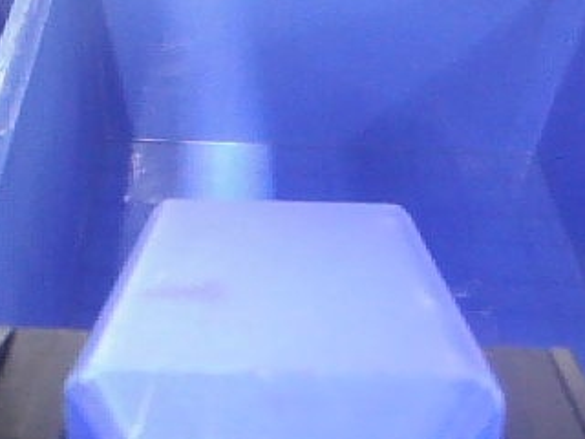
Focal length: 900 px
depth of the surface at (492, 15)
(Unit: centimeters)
Approximately 57.7 cm.
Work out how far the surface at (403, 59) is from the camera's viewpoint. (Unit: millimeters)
About 593 mm from the camera.
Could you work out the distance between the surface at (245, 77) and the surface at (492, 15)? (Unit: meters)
I'd say 0.162 m.
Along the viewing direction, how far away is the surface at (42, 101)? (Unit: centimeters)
41.7 cm or so.
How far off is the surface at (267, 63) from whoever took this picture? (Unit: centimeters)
Around 59.0 cm.
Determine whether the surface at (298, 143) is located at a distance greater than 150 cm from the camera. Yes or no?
no
